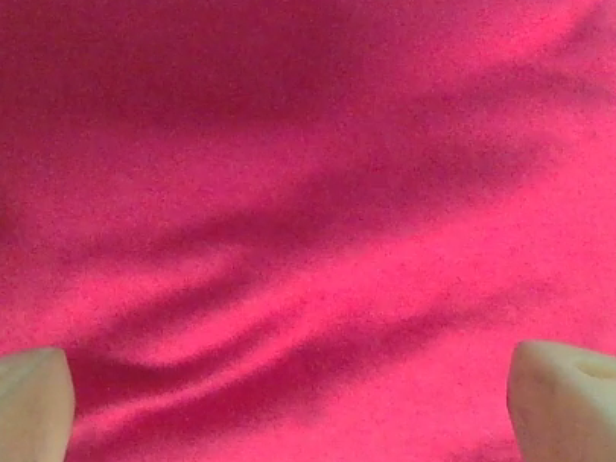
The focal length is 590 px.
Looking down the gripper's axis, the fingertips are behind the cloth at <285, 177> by 4.4cm.
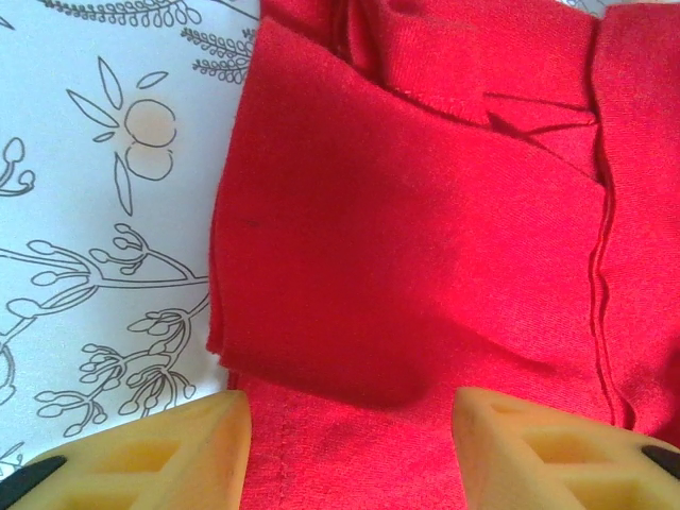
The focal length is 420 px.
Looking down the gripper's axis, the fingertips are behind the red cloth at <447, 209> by 3.3cm.
